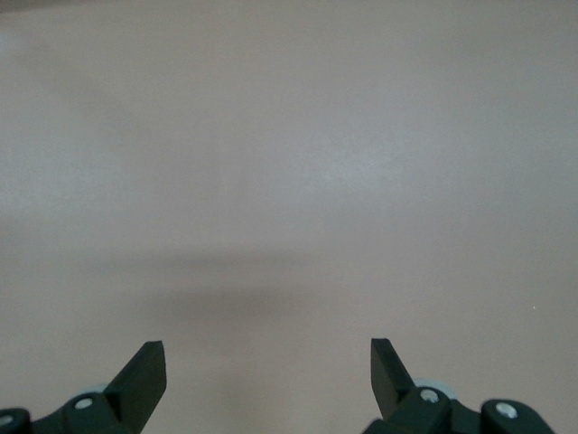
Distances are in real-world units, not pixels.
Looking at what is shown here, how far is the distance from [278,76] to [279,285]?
37.4 centimetres

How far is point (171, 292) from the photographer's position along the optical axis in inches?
25.58

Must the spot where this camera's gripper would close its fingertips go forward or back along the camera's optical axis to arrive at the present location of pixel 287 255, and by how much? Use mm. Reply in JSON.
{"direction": "forward", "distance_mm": 472}

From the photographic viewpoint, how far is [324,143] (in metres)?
0.622

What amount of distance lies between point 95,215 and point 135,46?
1.038 ft

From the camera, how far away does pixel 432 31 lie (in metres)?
0.599

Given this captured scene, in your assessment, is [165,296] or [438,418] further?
[165,296]

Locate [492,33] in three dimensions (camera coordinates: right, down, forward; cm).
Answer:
(34.6, -31.7, 59.4)

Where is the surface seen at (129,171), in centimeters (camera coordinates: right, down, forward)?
(-29.6, -8.6, 63.7)

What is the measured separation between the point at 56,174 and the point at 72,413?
67.4cm

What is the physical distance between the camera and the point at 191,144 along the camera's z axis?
0.630 m

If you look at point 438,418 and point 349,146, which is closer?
point 438,418

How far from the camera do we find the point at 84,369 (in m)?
0.668

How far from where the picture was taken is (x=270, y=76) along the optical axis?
24.31 inches

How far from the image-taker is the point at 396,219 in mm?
624

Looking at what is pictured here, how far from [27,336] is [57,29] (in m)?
0.578

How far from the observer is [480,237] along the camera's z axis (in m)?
0.617

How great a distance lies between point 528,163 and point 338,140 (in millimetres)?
335

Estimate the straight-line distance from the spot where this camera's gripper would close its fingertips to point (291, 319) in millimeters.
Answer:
493

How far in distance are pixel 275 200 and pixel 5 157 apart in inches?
20.16

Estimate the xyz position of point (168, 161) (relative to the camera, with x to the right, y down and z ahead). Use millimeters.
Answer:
(-223, -103, 633)

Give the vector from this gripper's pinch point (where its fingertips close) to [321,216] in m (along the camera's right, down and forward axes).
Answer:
(0.064, -0.063, 0.465)

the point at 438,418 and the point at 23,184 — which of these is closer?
the point at 438,418

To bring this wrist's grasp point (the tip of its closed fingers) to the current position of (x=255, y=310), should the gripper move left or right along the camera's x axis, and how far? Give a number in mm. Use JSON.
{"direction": "left", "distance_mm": 56}

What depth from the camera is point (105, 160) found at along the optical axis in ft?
2.094
